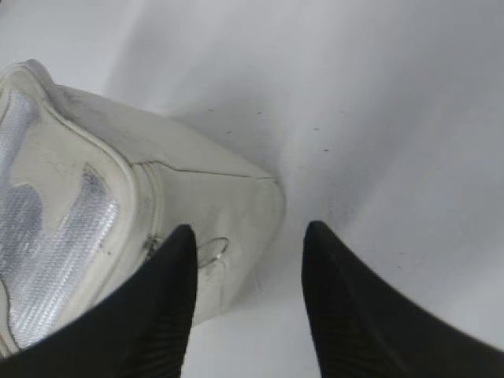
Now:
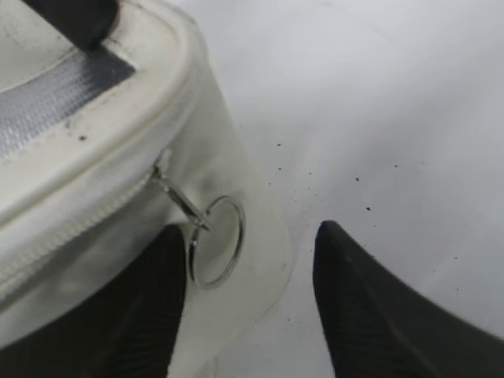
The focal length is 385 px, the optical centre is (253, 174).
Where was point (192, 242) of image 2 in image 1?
moved
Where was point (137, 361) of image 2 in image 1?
on the gripper
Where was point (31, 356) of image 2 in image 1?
on the gripper
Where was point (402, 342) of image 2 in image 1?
on the gripper
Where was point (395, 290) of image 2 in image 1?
on the gripper
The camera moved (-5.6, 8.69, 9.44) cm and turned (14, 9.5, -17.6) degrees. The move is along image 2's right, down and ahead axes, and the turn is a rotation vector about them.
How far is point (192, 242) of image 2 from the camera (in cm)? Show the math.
In image 1: it moved, so can't triangulate
Depth ≈ 12.4 cm
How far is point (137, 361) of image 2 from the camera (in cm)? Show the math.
In image 1: it moves with the camera, so can't triangulate
Depth ≈ 7.6 cm
